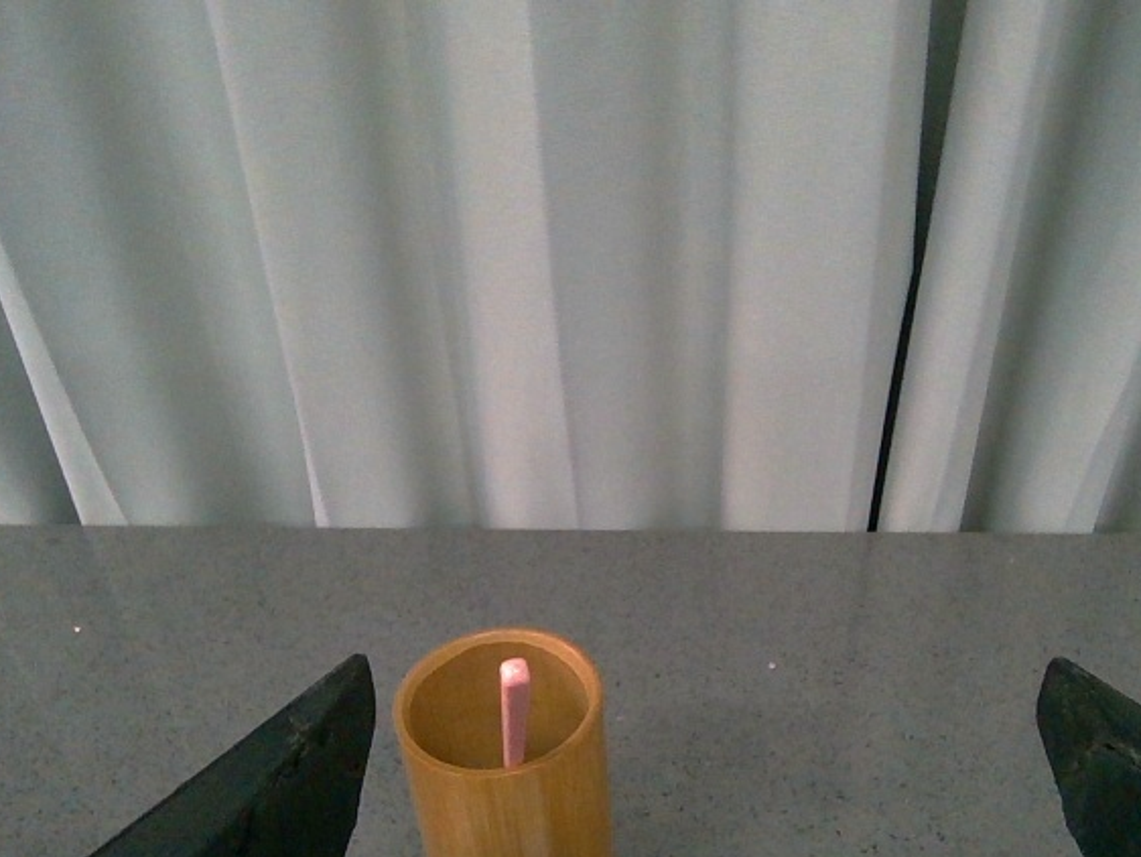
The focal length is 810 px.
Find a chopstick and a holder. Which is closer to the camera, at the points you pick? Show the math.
Chopstick: pixel (514, 713), depth ≈ 23.9 cm
Holder: pixel (506, 805), depth ≈ 29.0 cm
Depths: 23.9 < 29.0
Closer to the camera: chopstick
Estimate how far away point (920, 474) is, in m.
0.635
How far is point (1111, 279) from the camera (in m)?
0.552
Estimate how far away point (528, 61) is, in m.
0.476
